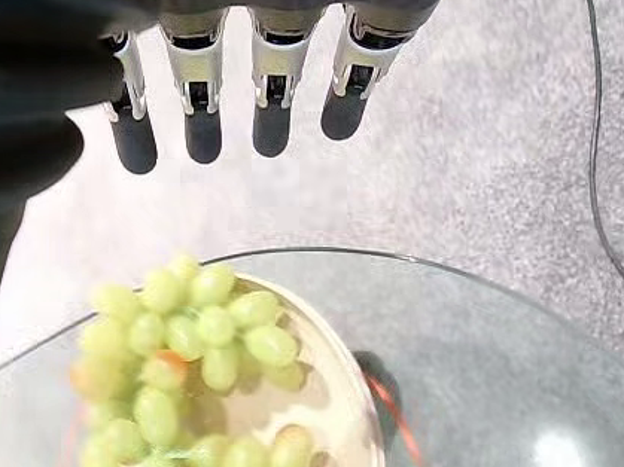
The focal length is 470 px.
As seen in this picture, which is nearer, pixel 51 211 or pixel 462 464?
pixel 462 464

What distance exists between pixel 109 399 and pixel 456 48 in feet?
2.380

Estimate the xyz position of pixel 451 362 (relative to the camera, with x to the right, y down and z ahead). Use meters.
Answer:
(0.176, 0.168, 0.647)

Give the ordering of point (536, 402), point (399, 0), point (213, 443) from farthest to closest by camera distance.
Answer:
point (536, 402), point (213, 443), point (399, 0)

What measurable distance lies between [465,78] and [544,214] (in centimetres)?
23.1

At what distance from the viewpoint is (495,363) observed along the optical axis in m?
0.629

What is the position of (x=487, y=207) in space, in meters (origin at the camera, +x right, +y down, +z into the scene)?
(0.229, -0.033, 0.688)

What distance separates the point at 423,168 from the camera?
2.411 ft

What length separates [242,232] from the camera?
824 mm

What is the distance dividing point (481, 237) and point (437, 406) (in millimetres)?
230

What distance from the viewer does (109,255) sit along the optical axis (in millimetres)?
942

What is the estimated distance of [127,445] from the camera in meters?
0.201

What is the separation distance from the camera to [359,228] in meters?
0.745

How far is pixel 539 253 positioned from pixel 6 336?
1084 millimetres

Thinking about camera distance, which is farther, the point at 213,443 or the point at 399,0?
the point at 213,443

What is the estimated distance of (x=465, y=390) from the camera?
2.070ft

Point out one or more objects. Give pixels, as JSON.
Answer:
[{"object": "plate", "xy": [367, 426]}, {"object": "grapes", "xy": [192, 452]}]

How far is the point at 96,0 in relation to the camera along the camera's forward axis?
50 millimetres
